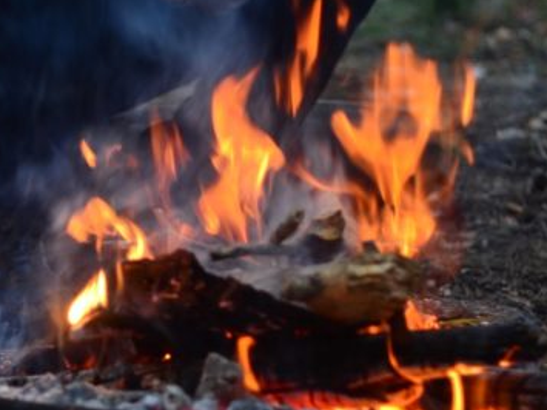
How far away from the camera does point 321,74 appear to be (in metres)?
4.23

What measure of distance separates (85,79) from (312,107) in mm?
870

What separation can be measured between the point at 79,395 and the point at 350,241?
2.56 ft

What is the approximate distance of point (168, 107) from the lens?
13.7ft

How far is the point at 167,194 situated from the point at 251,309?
41.8 inches

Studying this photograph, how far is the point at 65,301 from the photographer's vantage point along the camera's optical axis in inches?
118

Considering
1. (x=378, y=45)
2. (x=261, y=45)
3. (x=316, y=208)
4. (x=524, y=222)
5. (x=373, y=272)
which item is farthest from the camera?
(x=378, y=45)

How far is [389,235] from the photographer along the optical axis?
322 centimetres

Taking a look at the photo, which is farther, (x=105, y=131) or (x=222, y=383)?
(x=105, y=131)

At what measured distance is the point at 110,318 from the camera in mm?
2737

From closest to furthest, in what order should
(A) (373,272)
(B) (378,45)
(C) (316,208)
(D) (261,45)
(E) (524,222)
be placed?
(A) (373,272) → (C) (316,208) → (D) (261,45) → (E) (524,222) → (B) (378,45)

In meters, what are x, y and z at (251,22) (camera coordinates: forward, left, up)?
(4.14, 0.07, 0.54)

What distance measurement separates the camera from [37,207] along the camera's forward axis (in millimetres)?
3694

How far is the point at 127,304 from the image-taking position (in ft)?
8.86

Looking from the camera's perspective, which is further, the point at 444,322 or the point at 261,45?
the point at 261,45

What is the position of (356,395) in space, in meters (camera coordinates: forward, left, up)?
(2.65, -0.16, -0.37)

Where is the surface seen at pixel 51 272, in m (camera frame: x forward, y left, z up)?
(3.30, 0.54, -0.16)

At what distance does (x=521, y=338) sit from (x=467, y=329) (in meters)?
0.11

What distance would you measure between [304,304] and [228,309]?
16 centimetres

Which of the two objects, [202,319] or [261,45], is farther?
[261,45]

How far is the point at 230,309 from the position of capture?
2618 millimetres

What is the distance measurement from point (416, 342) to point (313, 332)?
8.1 inches

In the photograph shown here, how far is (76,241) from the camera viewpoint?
10.4ft
